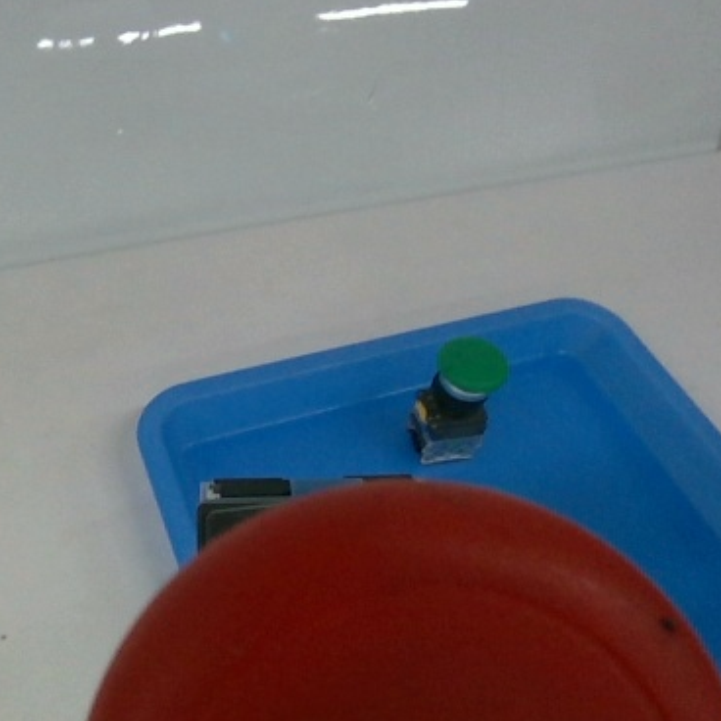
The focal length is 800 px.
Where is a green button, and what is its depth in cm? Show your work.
Pixel: (471, 361)
Opposite edges: (437, 366), (508, 366)
Span in pixels = 508 − 437 = 71 px
Real span ≈ 3.8 cm
Depth = focal length × real span / span in pixels = 800 × 3.8 / 71 = 42.8 cm
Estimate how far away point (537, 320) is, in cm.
51.1
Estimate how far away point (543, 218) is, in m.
0.627
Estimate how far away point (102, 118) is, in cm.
54.1
